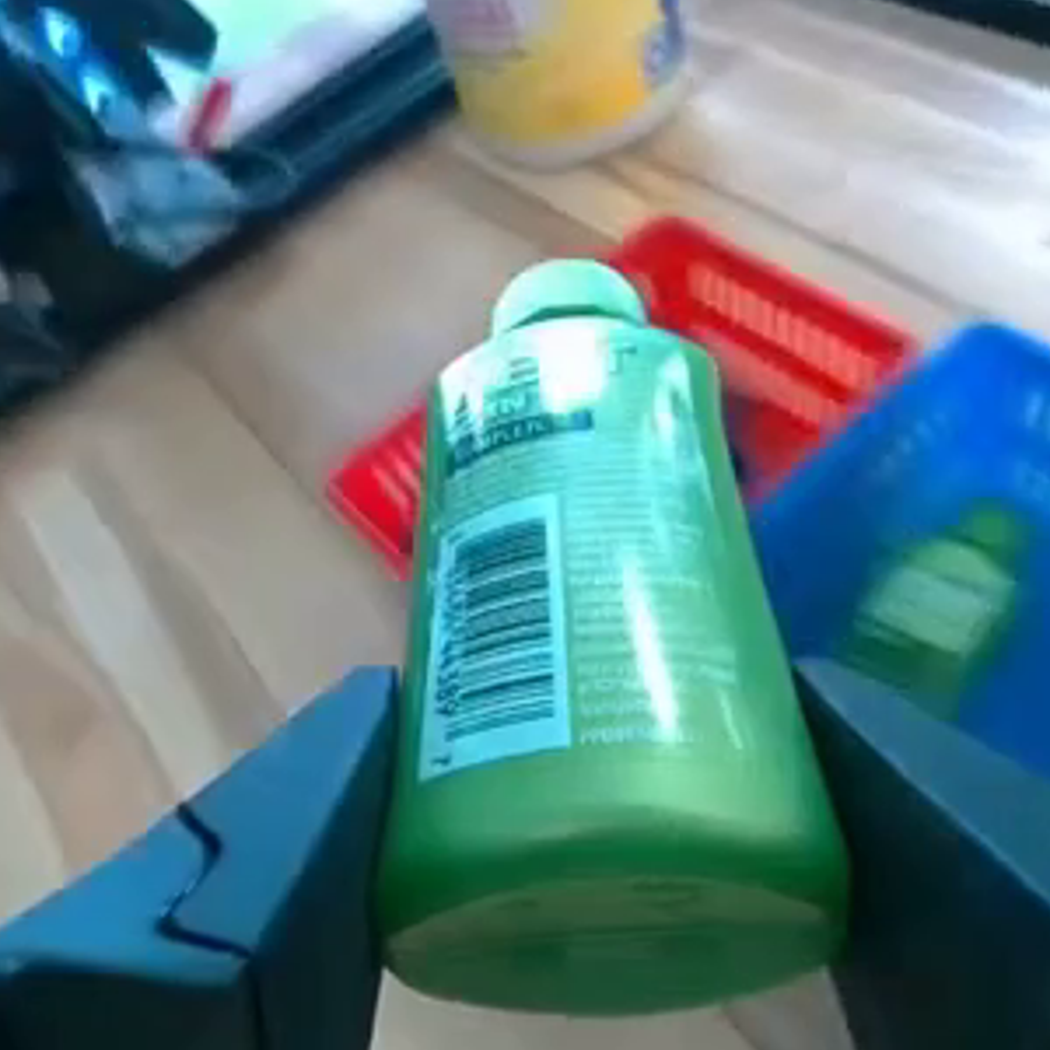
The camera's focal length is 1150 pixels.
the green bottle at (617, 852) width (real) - 3.2 centimeters
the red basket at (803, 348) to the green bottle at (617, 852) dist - 30.9 centimeters
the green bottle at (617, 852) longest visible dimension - 6.8 centimeters
